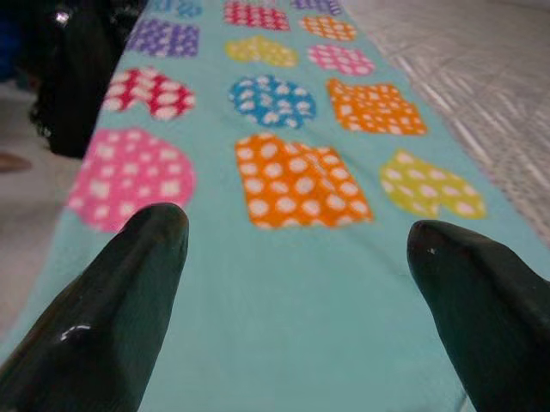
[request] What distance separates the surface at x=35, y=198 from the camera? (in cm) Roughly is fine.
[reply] 81
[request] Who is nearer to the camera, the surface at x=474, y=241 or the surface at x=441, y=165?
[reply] surface at x=474, y=241
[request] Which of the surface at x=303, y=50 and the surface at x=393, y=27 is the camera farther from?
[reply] surface at x=393, y=27
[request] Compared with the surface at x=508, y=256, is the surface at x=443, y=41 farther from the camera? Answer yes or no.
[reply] yes
